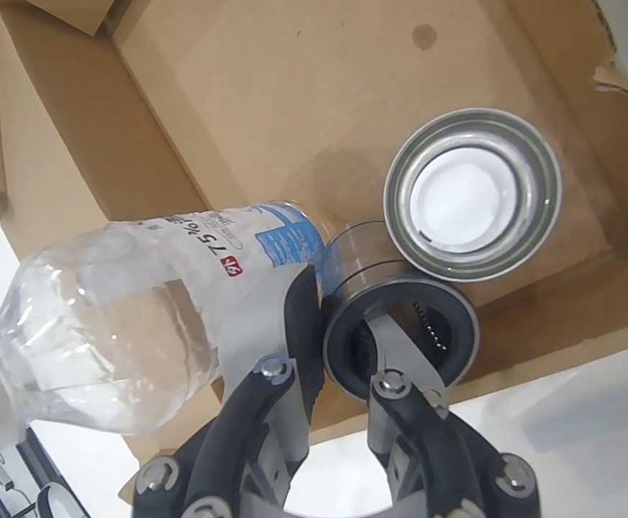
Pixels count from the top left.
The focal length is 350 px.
As seen in the photo, which lies farther from the camera: the spot at pixel x=31, y=147 or the plastic bottle seen at x=116, y=331? -> the spot at pixel x=31, y=147
How far into the scene is the spot at pixel x=283, y=332, counting from the camera? -> approx. 0.104 meters
Distance of the bearing seen at x=344, y=332 from the lens? -> approx. 0.116 meters
Compute the depth of the spot at pixel x=560, y=303 in camera coordinates. -> approx. 0.135 meters
Is the spot at pixel x=472, y=38 farther from the camera than the spot at pixel x=307, y=140? Yes or no? -> no
How far off is the spot at pixel x=528, y=456 from whoever took this picture? -> approx. 0.179 meters
